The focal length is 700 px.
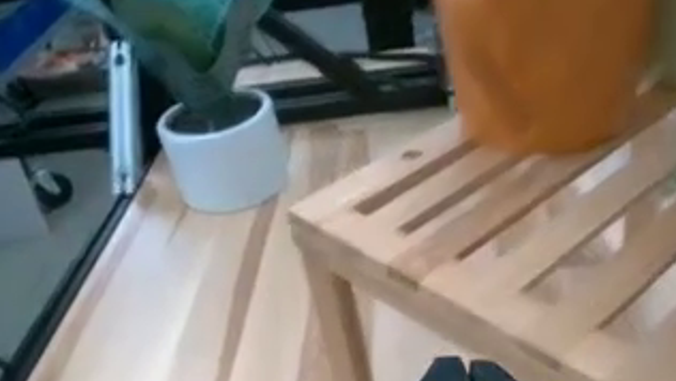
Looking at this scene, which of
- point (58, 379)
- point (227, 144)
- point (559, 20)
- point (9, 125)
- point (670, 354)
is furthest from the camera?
point (9, 125)

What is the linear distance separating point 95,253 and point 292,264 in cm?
19.3

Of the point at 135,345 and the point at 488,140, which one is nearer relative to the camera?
the point at 488,140

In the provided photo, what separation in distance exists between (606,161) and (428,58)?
23.85 inches

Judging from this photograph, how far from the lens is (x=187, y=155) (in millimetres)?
634

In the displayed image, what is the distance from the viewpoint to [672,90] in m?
0.30

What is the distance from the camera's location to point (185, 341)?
49.8 centimetres

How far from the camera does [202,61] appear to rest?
61.3 cm

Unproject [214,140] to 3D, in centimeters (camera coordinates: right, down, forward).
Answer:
(-10.4, -4.2, 62.0)

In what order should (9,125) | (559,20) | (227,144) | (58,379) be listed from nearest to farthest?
1. (559,20)
2. (58,379)
3. (227,144)
4. (9,125)

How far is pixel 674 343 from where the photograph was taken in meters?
0.18

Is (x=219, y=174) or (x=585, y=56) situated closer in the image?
(x=585, y=56)

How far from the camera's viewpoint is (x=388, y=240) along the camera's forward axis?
0.798 feet

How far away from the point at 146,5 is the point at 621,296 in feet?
1.53

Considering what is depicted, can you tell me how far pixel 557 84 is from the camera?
25.3 centimetres

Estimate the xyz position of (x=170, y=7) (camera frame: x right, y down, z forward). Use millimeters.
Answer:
(-128, -139, 570)

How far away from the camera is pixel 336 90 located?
80.4cm

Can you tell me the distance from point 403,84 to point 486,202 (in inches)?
21.28

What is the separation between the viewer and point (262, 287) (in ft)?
1.77

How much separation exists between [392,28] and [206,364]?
0.82m

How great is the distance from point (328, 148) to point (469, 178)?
462 millimetres

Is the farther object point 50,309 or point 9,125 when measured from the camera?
point 9,125

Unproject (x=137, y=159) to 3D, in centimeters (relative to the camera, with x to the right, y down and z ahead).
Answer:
(-20.6, -3.0, 75.4)
